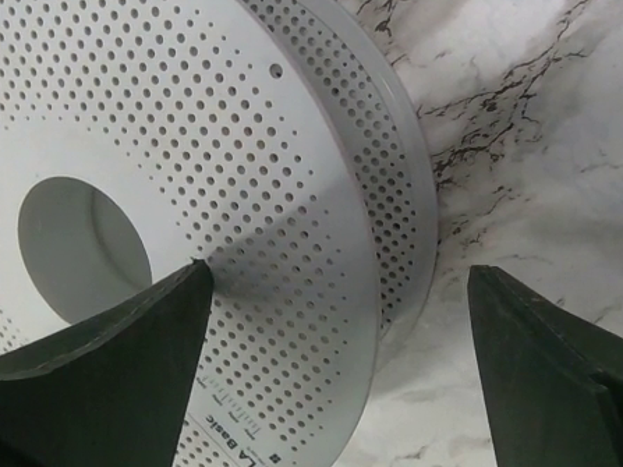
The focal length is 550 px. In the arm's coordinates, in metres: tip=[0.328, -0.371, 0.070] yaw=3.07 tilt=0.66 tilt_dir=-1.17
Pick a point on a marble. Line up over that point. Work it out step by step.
Marble: at (594, 31)
Where the gripper would land: (344, 280)
Offset right in the image: about 0.059 m
Offset up in the image: about 0.065 m
Image right, in the arm's axes = (cos(yaw), sin(yaw)) = (cos(3.07), sin(3.07)) = (-0.997, 0.072)
Image up, in the arm's axes = (-sin(yaw), cos(yaw)) = (-0.072, -0.997)
Move = offset right * image right + offset up * image up = 0.059 * (-0.997, 0.072) + 0.065 * (-0.072, -0.997) = (-0.064, -0.061) m
Target = tip + move = (0.328, -0.371) + (-0.064, -0.061) = (0.264, -0.432) m
Distance to move = sqrt((-0.064)^2 + (-0.061)^2) = 0.088 m
Lined up before the move (within 0.02 m)? 0.088 >= 0.02, so no
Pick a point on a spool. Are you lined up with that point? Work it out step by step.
Spool: at (142, 106)
Where the gripper would land: (344, 280)
Offset right in the image: about -0.053 m
Offset up in the image: about 0.046 m
Image right, in the arm's axes = (cos(yaw), sin(yaw)) = (cos(3.07), sin(3.07)) = (-0.997, 0.072)
Image up, in the arm's axes = (-sin(yaw), cos(yaw)) = (-0.072, -0.997)
Move = offset right * image right + offset up * image up = -0.053 * (-0.997, 0.072) + 0.046 * (-0.072, -0.997) = (0.050, -0.050) m
Target = tip + move = (0.328, -0.371) + (0.050, -0.050) = (0.378, -0.421) m
Distance to move = sqrt(0.050^2 + (-0.050)^2) = 0.071 m
Lined up (within 0.02 m)? 0.071 >= 0.02, so no
